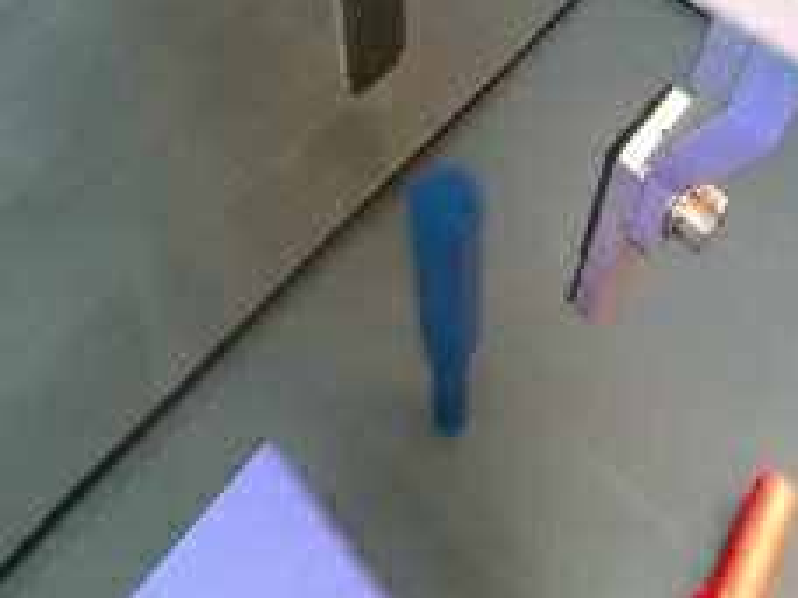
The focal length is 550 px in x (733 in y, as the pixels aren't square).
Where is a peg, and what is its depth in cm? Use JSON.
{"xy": [449, 295], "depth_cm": 17.0}
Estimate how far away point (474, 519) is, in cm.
21.5
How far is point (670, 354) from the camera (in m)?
0.248
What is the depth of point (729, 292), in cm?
26.4
